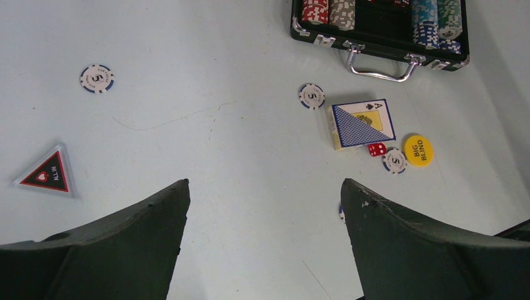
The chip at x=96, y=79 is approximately 41 mm in width.
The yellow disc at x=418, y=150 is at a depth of 420 mm.
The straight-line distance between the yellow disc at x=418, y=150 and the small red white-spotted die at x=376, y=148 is 73 mm.
